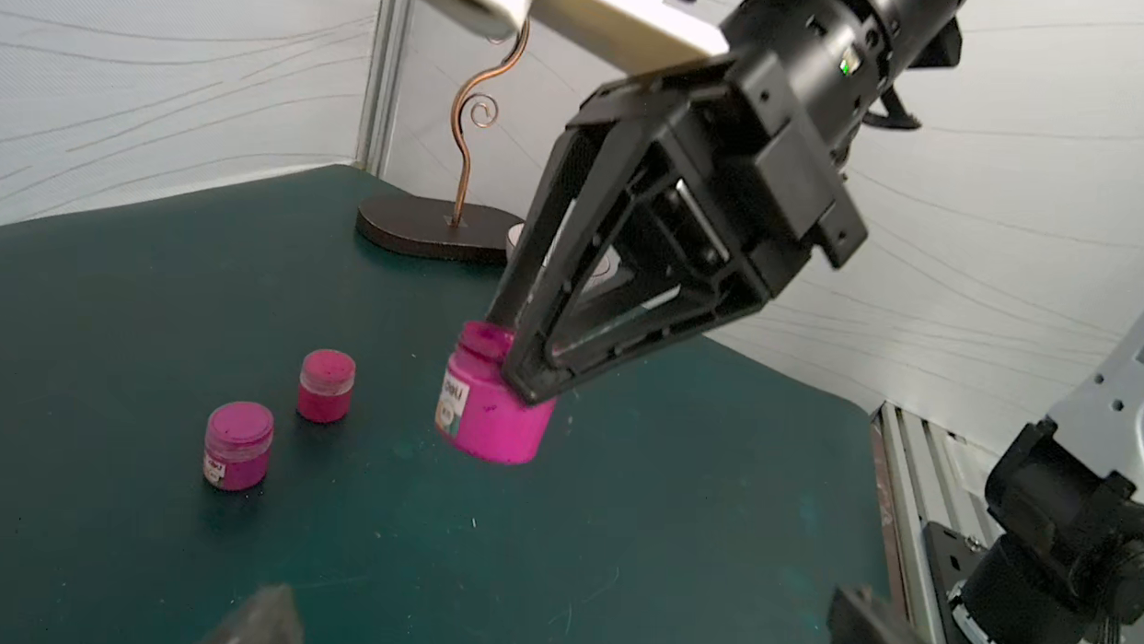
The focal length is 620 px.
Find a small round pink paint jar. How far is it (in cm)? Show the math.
Location: (494, 420)
Endpoints: (445, 376), (551, 415)
Apparent span = sqrt((551 - 445)^2 + (415 - 376)^2) = 113 px
Physical span ≈ 3.4 cm
Depth = focal length * physical span / apparent span = 620 * 3.4 / 113 = 18.7 cm
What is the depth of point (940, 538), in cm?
49.8
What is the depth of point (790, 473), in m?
0.527
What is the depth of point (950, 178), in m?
0.634
